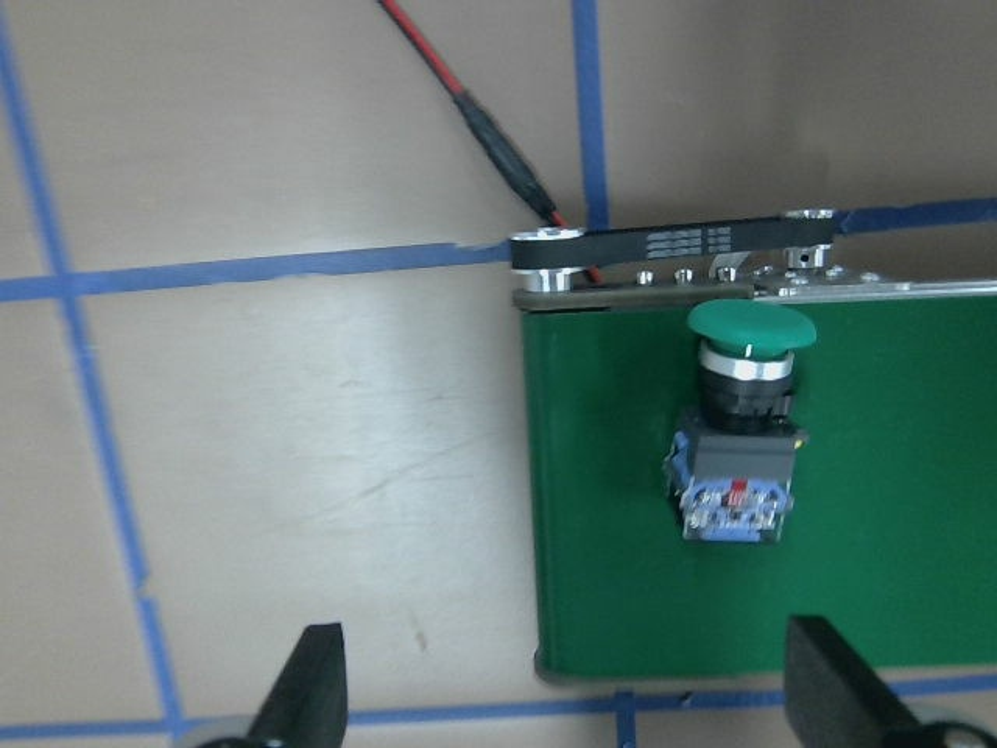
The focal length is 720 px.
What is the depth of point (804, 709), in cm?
13.5
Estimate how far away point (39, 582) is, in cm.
36.4
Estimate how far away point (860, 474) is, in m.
0.263
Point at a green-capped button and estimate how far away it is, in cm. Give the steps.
Location: (742, 328)
Edges: (687, 321), (815, 337)
Span in pixels = √((815 - 687)² + (337 - 321)²) = 129 px
True span ≈ 4.0 cm
Depth = focal length · true span / span in pixels = 720 · 4.0 / 129 = 22.3 cm
